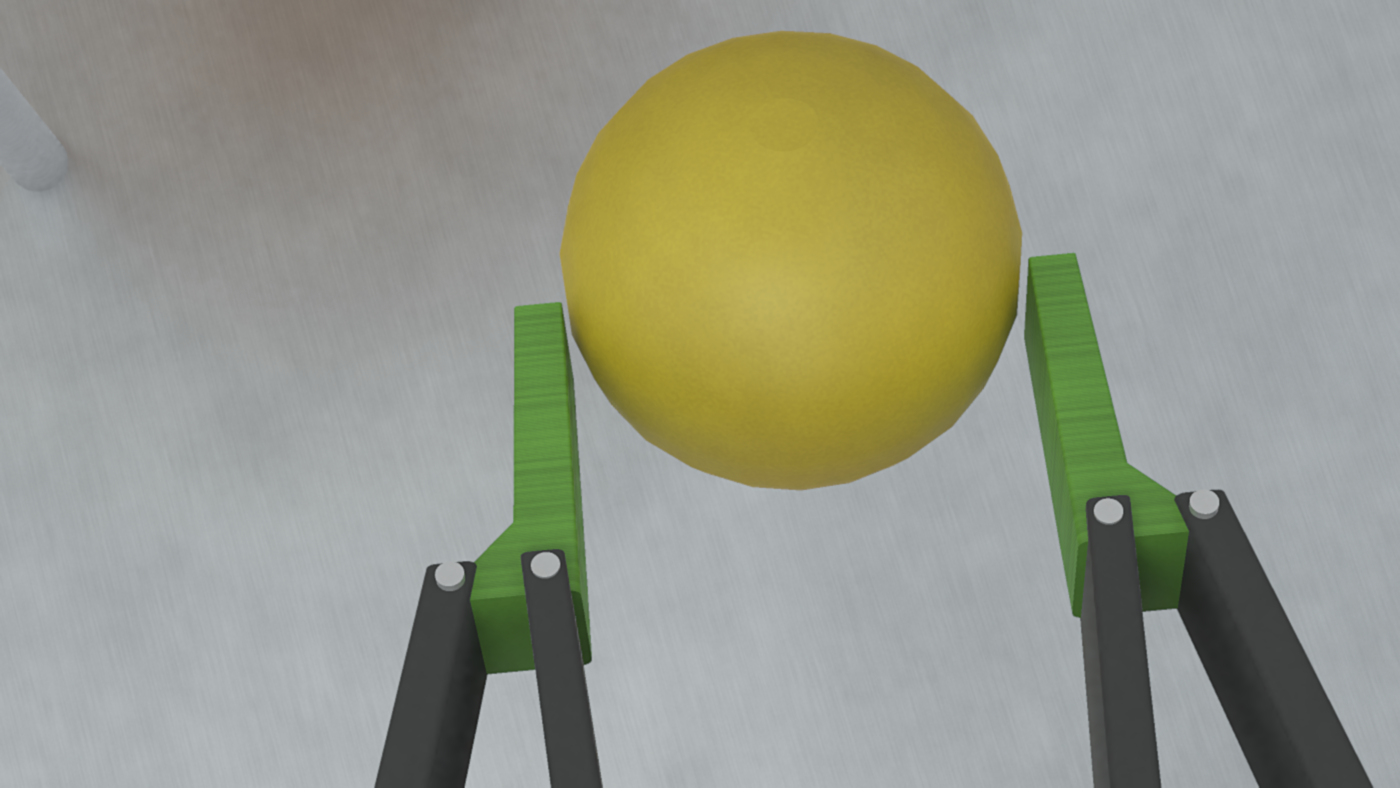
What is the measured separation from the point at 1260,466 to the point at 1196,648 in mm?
930

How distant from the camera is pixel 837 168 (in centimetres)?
48.3

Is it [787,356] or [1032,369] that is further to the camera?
[1032,369]

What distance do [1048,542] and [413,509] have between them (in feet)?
0.963

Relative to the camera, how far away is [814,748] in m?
1.380

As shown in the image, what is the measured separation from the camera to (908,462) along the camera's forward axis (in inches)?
55.36

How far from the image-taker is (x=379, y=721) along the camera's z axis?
1.387m

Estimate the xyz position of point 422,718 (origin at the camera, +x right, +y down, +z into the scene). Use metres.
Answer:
(-0.042, 0.049, 0.460)

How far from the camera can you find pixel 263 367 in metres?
1.424

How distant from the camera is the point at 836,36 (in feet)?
1.682

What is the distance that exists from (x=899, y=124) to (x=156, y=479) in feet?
3.183

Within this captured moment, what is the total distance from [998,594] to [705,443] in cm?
90.8

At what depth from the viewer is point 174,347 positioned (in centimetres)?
142.7

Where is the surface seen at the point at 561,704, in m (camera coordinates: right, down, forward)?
(-0.021, 0.047, 0.459)

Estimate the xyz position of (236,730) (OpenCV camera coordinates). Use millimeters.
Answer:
(-212, 154, 1388)

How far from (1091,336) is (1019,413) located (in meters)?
0.917

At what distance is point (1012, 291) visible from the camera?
1.653 feet

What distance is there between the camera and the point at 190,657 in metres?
1.396

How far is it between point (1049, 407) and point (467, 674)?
0.104m
